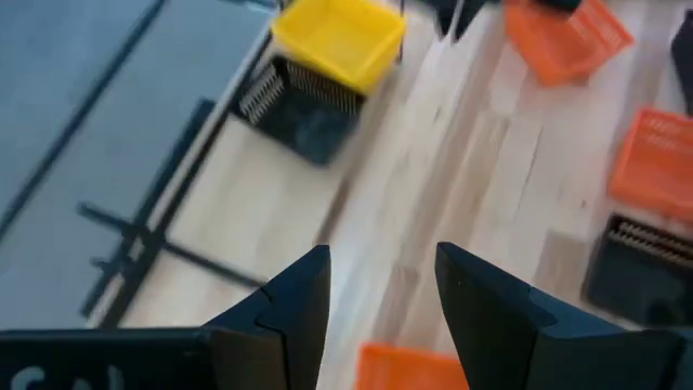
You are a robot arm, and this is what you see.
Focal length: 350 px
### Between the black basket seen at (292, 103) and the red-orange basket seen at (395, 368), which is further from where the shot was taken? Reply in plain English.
the black basket

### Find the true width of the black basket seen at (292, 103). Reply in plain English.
109 mm, roughly.

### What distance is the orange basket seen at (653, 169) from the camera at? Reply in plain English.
Looks like 460 mm.

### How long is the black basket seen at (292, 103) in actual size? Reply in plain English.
around 156 mm

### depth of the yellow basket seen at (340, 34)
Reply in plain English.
528 mm.

